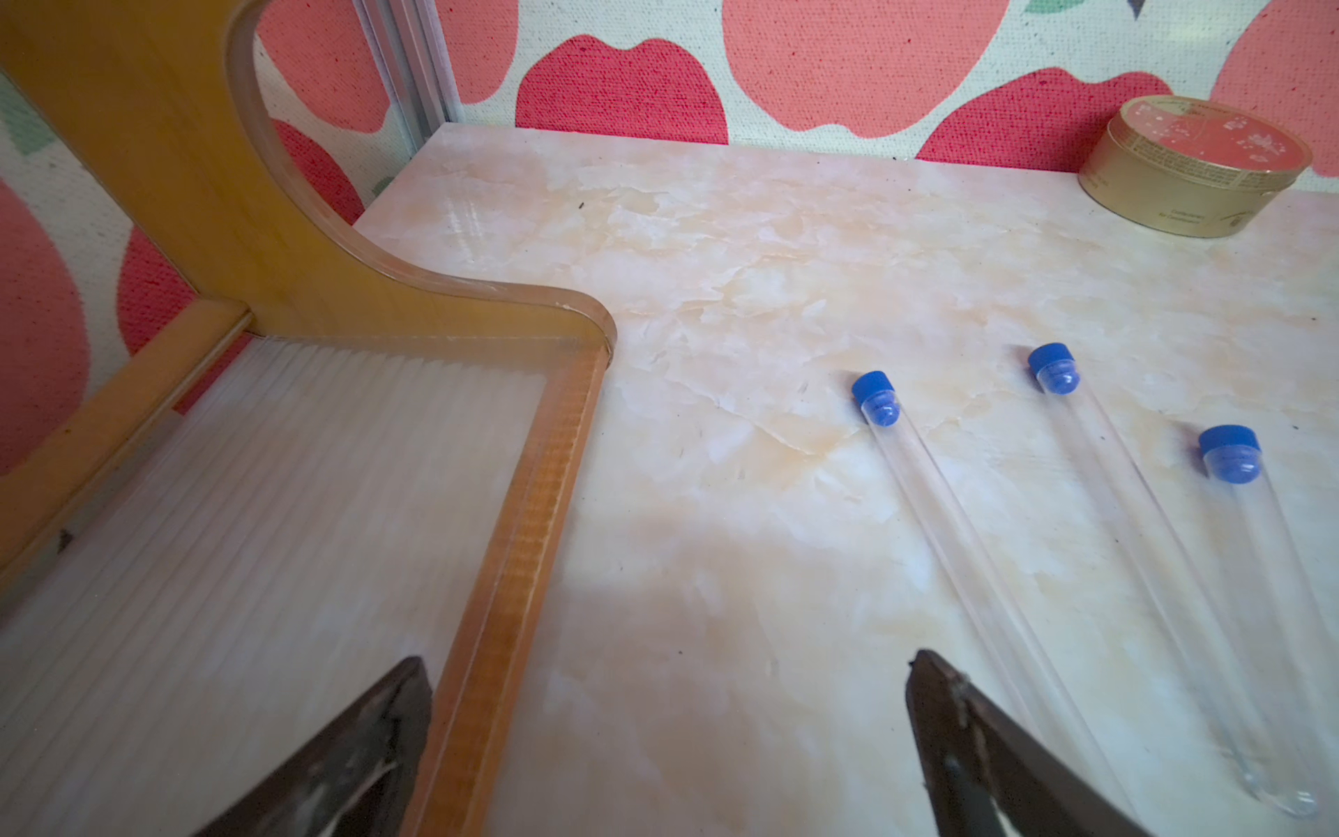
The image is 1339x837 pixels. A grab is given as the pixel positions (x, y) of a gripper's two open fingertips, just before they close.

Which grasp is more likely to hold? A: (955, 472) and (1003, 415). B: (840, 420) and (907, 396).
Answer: B

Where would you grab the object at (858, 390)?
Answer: [[840, 418], [905, 395]]

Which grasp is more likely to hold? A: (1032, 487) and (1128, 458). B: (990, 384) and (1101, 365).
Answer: B

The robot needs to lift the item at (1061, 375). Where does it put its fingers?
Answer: [[1012, 376], [1084, 376]]

